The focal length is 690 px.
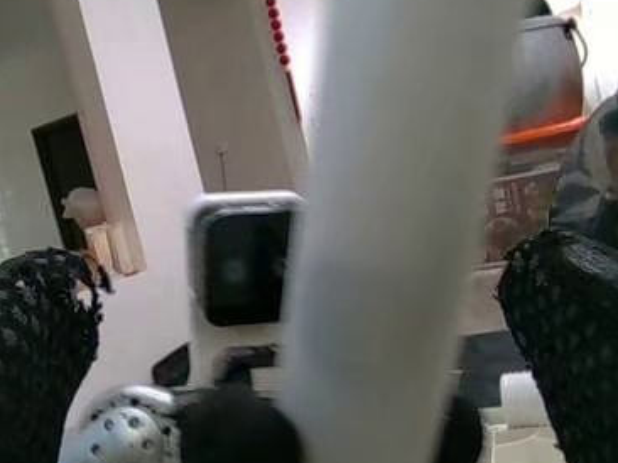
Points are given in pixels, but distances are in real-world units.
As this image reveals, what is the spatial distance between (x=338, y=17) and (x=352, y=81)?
0.01 meters

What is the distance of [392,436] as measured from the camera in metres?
0.11

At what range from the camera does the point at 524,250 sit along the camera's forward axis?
0.361 feet

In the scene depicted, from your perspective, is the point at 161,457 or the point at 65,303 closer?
the point at 65,303

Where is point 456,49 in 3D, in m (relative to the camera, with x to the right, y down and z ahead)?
(0.021, -0.026, 0.103)

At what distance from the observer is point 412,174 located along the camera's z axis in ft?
0.34

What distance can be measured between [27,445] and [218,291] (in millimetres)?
144

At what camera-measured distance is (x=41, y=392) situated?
2.99 inches

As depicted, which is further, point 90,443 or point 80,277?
point 90,443

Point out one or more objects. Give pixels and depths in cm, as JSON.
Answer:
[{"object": "leg", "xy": [411, 205], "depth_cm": 10.6}]

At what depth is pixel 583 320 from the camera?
0.271 feet

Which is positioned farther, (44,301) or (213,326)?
(213,326)

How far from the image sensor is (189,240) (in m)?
0.22

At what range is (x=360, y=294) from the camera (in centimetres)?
10.9

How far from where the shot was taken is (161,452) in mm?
293

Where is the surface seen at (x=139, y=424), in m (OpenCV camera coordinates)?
(-0.076, 0.086, 0.294)

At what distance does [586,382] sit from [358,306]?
3.7cm

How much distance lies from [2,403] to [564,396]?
0.07 metres
